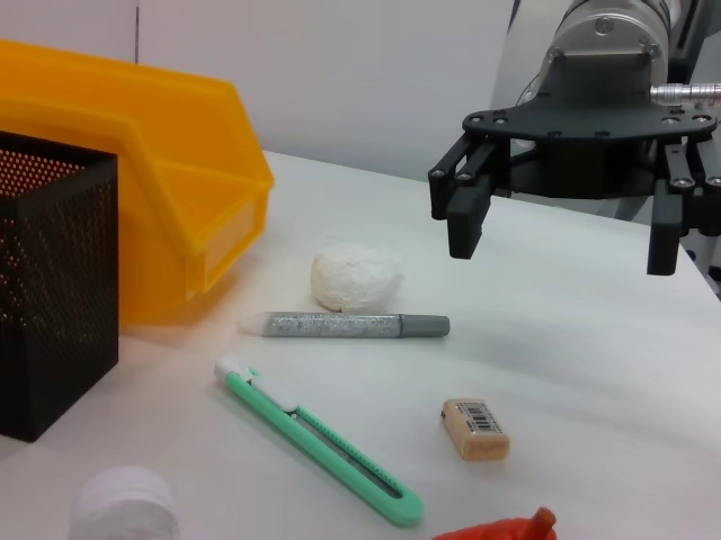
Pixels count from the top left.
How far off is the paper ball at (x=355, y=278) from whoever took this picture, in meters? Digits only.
0.449
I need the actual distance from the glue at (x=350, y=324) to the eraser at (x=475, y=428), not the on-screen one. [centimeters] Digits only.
11.1
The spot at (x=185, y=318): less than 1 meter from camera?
yes
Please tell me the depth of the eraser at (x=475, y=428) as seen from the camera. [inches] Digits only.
13.0
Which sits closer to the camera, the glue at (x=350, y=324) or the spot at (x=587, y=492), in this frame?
spot at (x=587, y=492)
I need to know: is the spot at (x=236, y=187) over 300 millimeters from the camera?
yes
